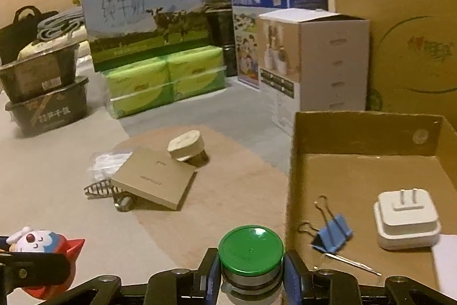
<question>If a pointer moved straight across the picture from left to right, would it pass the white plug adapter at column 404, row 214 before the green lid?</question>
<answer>no</answer>
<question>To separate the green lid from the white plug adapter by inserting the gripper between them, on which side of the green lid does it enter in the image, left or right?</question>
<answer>right</answer>
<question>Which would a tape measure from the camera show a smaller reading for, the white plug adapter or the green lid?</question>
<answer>the green lid</answer>
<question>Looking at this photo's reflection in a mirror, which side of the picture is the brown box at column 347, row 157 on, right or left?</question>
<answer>left</answer>
